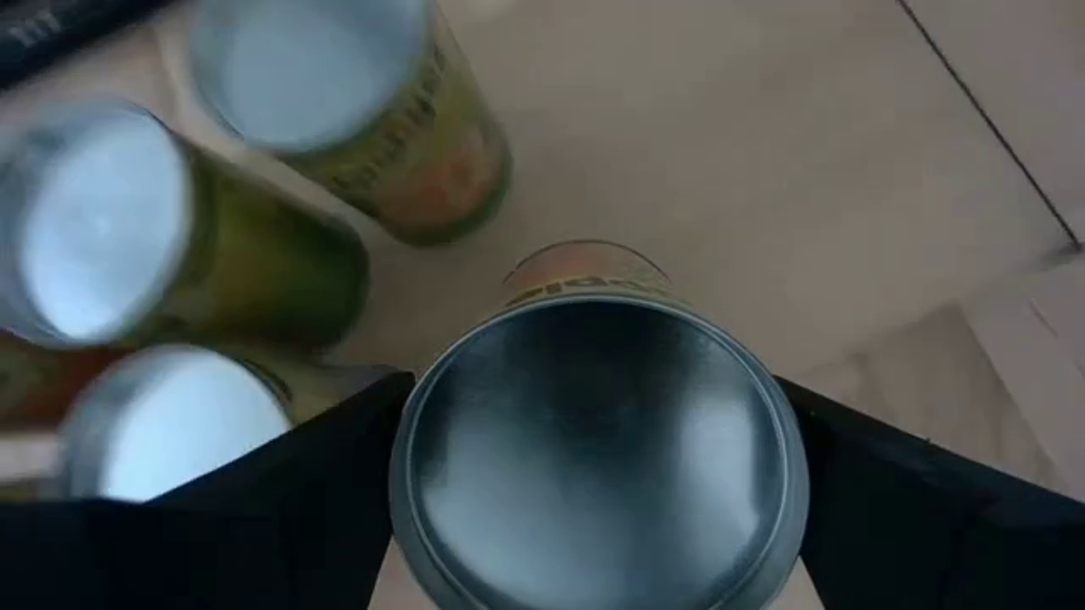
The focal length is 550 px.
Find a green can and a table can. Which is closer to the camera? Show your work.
Green can: at (163, 251), depth ≈ 13.7 cm
Table can: at (600, 482), depth ≈ 8.7 cm
Comparison: 8.7 < 13.7
Closer to the camera: table can
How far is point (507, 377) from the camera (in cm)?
8.6
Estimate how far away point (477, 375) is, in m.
0.086
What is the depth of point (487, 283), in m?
0.221
